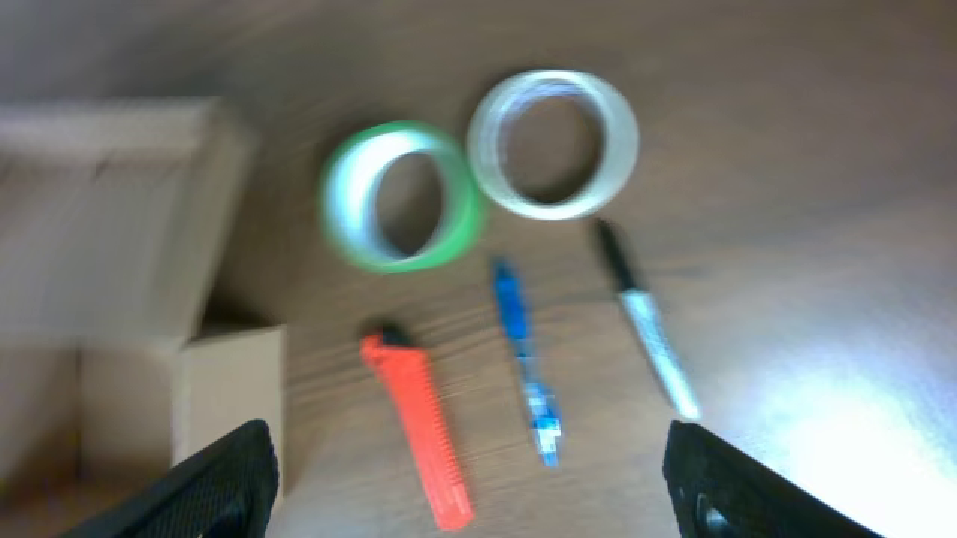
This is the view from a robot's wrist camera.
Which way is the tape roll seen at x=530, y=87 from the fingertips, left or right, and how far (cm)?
right 3.4 centimetres

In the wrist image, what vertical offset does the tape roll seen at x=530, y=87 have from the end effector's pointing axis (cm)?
up 4.7 centimetres

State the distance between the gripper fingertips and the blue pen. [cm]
24.0 centimetres

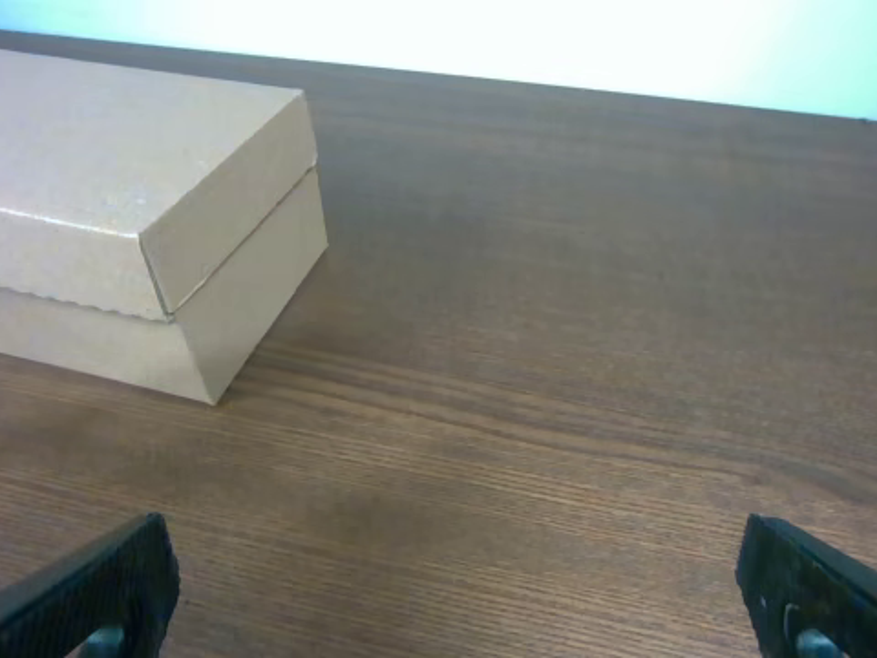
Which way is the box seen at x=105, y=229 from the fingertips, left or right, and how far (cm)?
left 13.2 centimetres

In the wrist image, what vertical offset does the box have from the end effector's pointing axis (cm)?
up 1.4 centimetres

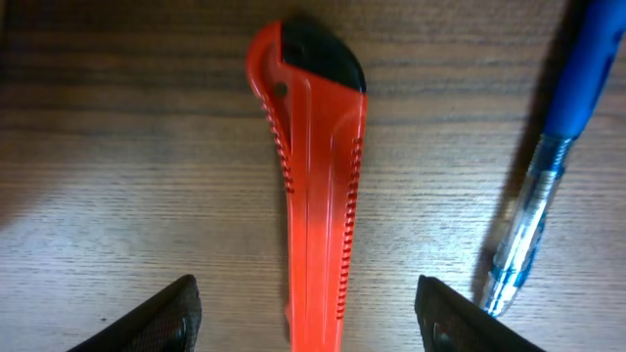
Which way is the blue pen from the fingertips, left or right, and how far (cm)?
right 8.7 centimetres

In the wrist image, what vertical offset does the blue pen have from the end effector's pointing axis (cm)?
up 5.9 centimetres

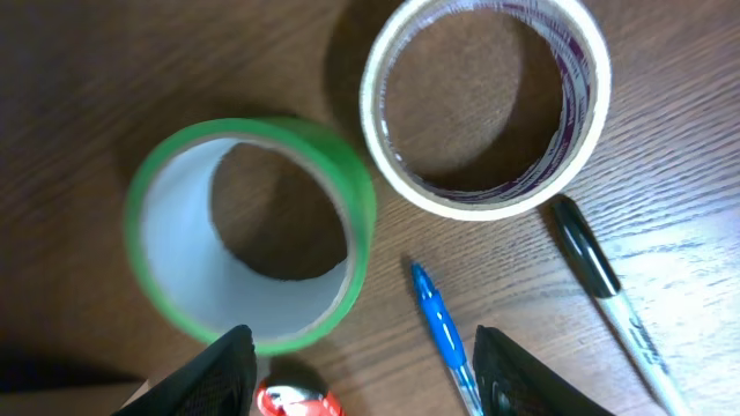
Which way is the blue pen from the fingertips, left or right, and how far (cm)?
right 3.8 centimetres

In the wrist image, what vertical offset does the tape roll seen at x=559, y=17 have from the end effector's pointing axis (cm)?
up 7.7 centimetres

